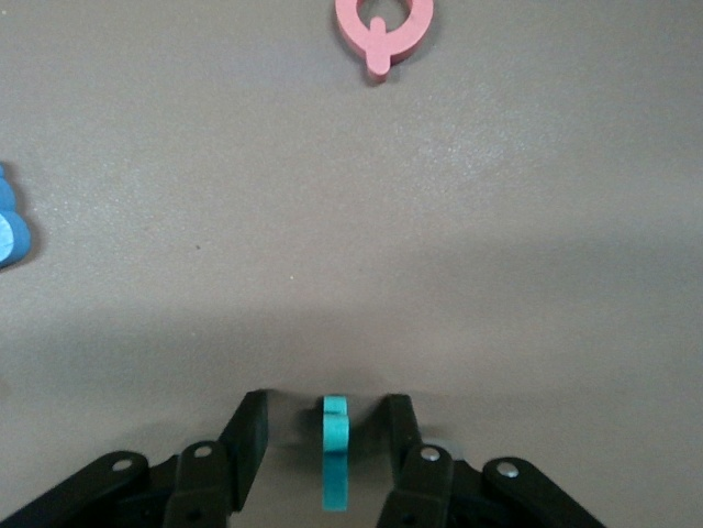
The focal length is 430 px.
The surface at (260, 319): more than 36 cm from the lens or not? No
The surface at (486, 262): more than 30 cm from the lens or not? No
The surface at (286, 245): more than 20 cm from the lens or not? No
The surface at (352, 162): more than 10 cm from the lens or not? Yes
